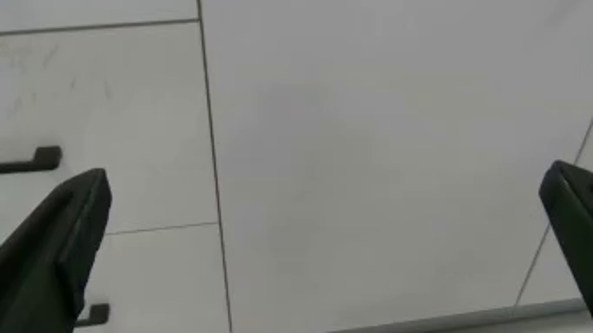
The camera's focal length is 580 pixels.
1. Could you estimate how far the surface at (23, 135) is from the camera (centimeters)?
50.4 centimeters
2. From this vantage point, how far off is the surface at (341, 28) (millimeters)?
493 millimeters
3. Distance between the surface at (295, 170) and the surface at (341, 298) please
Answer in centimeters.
20.5 centimeters
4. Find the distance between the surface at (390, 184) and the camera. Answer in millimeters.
599 millimeters
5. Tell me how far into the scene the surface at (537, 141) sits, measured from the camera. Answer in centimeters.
60.3 centimeters
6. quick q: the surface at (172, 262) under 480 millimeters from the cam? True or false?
False
